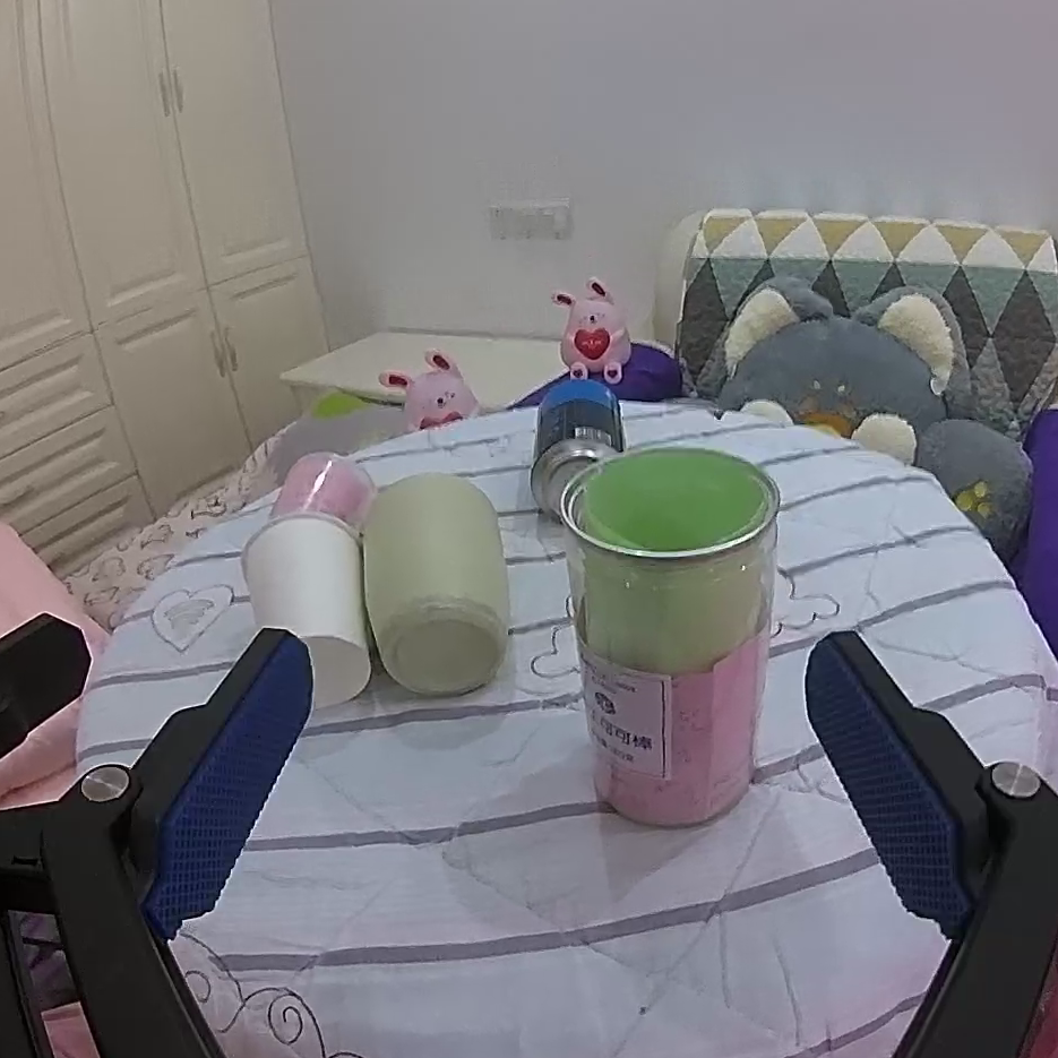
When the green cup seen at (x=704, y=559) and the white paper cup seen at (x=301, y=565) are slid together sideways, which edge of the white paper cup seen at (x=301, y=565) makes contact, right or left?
Right

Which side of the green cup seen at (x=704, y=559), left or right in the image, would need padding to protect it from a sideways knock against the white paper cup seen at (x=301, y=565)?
Left

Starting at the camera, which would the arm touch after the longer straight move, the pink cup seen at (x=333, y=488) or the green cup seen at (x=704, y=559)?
The pink cup

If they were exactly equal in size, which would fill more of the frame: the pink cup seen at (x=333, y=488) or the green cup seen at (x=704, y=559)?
The green cup

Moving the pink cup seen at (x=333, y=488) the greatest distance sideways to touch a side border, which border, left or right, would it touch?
Right

